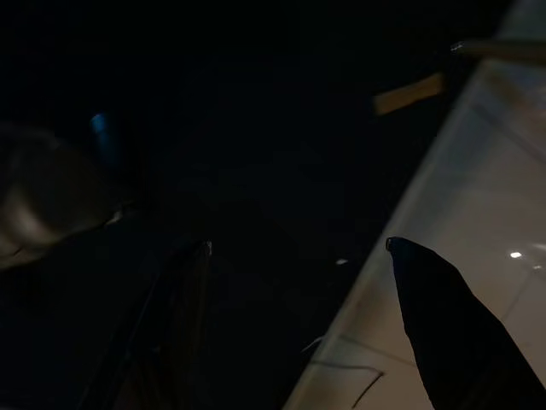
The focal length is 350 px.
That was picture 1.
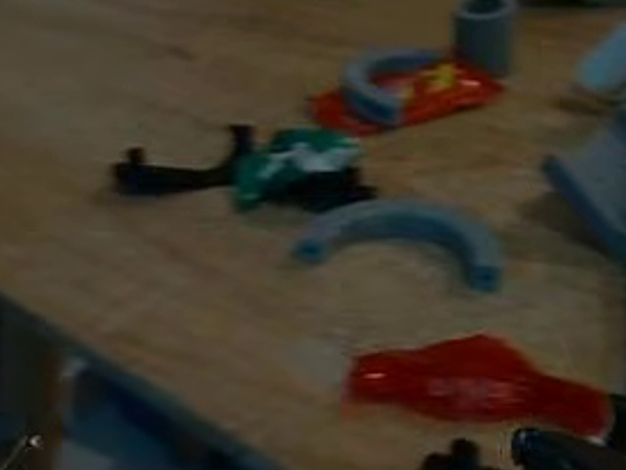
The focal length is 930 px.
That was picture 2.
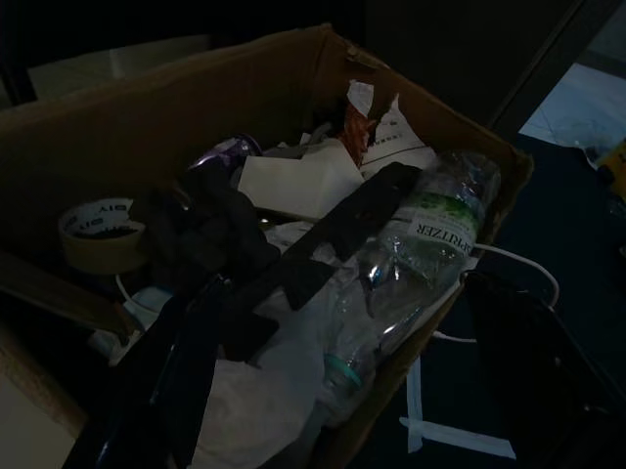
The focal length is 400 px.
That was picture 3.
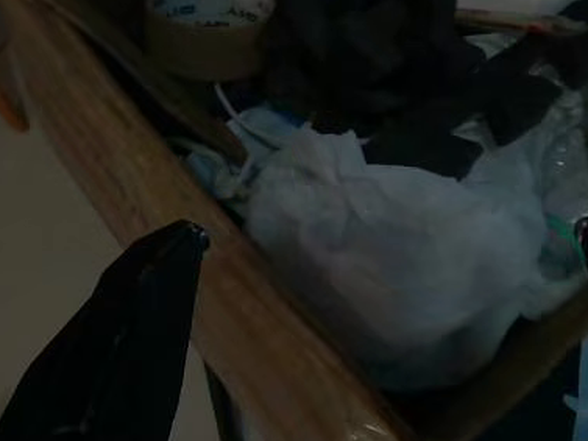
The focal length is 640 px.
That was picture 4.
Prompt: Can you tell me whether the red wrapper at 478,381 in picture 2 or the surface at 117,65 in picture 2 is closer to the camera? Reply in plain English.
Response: The red wrapper at 478,381 in picture 2 is closest.

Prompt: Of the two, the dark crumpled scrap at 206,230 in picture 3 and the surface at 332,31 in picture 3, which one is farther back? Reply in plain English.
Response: The surface at 332,31 in picture 3, by depth.

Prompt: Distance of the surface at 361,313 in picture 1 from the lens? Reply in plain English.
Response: About 0.749 m from the camera.

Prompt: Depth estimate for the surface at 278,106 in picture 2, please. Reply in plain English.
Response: It's roughly 0.415 m from the lens.

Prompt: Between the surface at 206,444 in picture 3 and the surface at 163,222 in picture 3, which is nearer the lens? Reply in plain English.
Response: The nearer one is the surface at 206,444 in picture 3.

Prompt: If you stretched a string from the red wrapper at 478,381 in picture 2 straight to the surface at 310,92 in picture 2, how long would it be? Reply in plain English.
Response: ~0.209 m

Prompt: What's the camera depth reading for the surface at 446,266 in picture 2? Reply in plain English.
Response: Depth: 0.303 m.

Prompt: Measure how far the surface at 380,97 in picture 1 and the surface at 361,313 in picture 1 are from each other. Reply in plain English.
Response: approx 0.449 m

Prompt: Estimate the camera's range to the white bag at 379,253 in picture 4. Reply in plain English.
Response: It's roughly 0.218 m from the lens.

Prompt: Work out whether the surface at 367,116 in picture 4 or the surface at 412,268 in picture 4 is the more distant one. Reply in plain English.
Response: The surface at 367,116 in picture 4 is deeper.

